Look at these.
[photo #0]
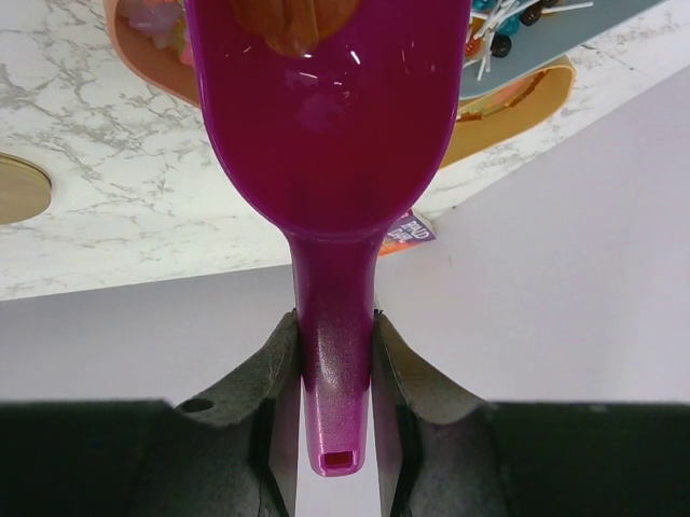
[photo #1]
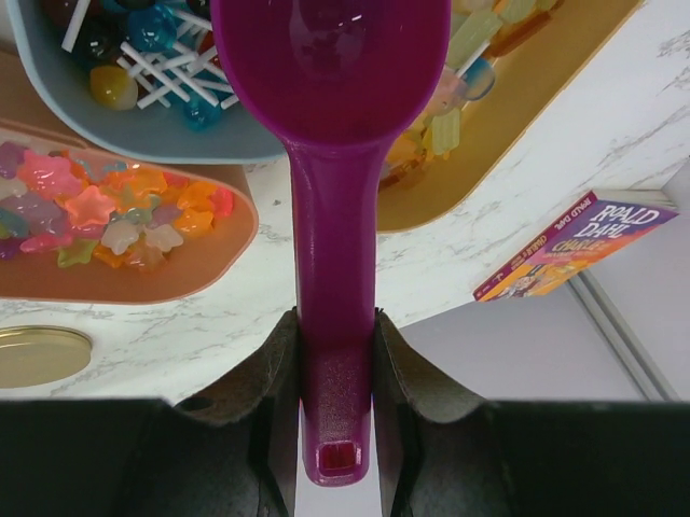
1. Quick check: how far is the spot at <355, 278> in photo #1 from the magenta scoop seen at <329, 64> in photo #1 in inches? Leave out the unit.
1.9
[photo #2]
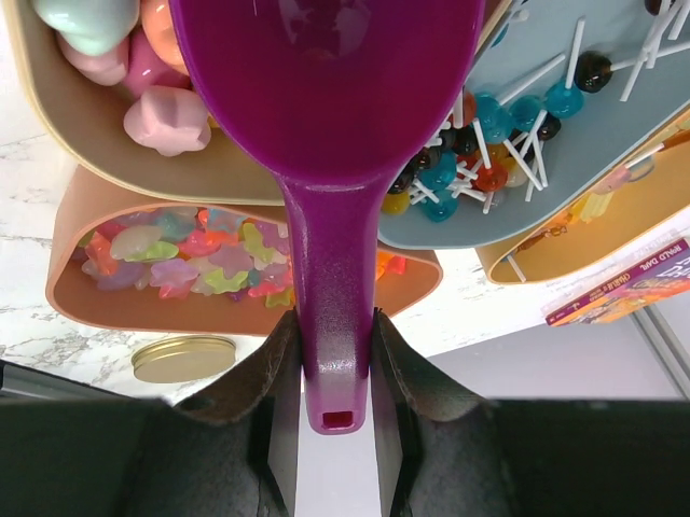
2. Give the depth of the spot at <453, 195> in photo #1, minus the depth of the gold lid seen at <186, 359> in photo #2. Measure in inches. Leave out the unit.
-3.9
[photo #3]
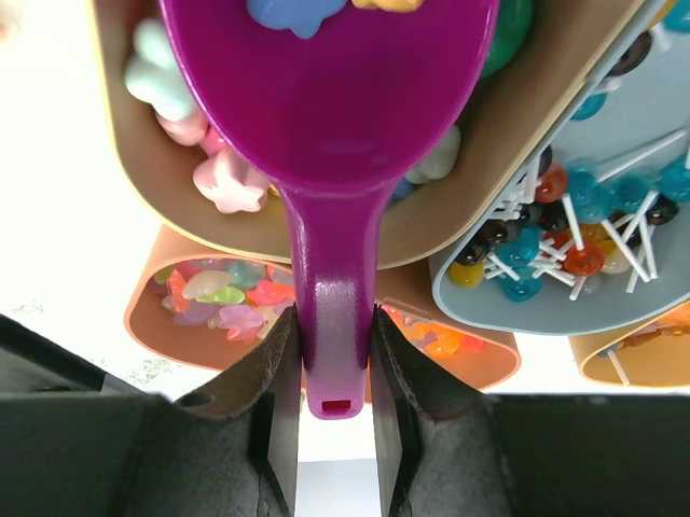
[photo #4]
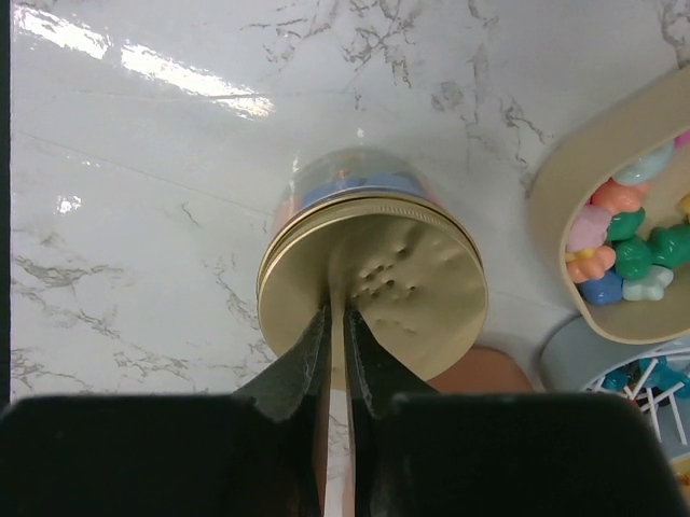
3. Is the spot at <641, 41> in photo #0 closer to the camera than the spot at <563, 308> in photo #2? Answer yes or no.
yes
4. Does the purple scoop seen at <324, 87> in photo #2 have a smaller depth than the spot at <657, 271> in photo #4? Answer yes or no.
yes
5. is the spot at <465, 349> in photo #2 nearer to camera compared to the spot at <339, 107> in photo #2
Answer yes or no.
no
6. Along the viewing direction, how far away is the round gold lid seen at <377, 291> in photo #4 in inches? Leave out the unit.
5.7
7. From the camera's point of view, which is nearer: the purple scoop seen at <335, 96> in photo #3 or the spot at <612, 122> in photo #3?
purple scoop seen at <335, 96> in photo #3
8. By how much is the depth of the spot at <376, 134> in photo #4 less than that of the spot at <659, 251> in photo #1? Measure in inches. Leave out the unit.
11.9
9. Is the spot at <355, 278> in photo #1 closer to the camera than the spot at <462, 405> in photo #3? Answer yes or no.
no
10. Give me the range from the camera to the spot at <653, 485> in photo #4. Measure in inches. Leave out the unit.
1.2
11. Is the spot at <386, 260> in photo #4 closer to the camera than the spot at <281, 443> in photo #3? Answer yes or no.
no
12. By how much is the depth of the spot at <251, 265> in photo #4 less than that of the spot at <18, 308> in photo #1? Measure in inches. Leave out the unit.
2.0
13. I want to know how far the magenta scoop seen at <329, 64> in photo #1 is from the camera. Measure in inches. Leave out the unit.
3.3
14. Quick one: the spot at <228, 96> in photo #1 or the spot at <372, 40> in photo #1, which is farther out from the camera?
spot at <228, 96> in photo #1
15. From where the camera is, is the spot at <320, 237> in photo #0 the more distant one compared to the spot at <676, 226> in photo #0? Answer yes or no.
no
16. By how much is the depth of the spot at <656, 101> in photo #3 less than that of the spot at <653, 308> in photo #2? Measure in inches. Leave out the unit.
20.1
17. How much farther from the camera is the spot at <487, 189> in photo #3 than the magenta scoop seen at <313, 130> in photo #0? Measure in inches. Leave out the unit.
1.1
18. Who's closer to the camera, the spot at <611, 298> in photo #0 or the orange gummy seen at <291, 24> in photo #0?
orange gummy seen at <291, 24> in photo #0
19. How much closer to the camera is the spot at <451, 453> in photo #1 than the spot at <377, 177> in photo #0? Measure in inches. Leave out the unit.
2.0
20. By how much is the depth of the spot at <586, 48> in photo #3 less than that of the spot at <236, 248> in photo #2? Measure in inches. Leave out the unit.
4.0
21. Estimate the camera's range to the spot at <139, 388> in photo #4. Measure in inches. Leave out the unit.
10.3
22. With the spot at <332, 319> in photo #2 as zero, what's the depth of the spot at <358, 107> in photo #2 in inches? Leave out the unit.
-1.1
